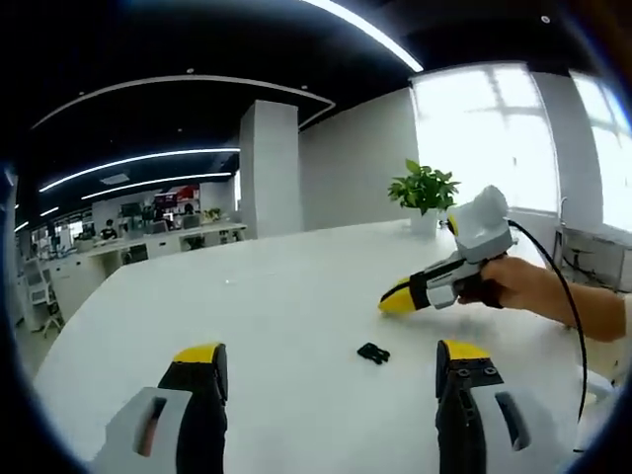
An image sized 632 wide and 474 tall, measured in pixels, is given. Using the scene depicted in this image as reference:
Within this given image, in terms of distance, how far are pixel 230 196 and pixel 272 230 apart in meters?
2.72

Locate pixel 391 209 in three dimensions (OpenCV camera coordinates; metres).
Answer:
(0.870, -0.507, 2.604)

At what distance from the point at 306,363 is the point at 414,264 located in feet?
1.26

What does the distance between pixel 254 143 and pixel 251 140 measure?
0.382 feet

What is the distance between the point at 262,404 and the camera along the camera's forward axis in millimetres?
132

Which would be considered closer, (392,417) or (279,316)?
(392,417)

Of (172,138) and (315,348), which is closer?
(315,348)

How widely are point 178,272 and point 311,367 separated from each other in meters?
0.52

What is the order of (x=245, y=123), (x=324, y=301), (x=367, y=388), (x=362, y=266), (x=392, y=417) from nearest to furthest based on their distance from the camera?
1. (x=392, y=417)
2. (x=367, y=388)
3. (x=324, y=301)
4. (x=362, y=266)
5. (x=245, y=123)

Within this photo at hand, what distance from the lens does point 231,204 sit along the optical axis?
474.8 centimetres

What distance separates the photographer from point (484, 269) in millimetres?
184

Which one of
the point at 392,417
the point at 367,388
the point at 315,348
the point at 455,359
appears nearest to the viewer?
the point at 455,359

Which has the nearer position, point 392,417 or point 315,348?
point 392,417

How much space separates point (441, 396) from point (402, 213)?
264.1 cm

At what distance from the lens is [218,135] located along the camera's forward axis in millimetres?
3391

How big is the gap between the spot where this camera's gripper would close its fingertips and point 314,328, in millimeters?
135

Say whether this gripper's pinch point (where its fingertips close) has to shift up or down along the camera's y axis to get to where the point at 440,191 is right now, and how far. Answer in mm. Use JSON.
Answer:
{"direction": "up", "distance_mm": 314}

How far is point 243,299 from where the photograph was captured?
33.3cm

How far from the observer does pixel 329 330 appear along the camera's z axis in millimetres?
243

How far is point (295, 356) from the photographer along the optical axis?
0.643ft

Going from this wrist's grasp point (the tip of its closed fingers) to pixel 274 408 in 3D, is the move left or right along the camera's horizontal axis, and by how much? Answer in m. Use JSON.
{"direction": "left", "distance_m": 0.038}

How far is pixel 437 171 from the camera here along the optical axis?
0.88 meters

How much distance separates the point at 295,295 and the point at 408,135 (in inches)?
103.42

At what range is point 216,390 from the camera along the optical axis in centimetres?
6.5

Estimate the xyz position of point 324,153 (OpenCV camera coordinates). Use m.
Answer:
(-0.006, -1.664, 3.400)

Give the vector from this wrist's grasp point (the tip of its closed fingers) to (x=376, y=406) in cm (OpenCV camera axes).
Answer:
(4.3, 7.3, 0.3)

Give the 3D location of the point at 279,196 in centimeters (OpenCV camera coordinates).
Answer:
(-63.6, -74.9, 286.7)
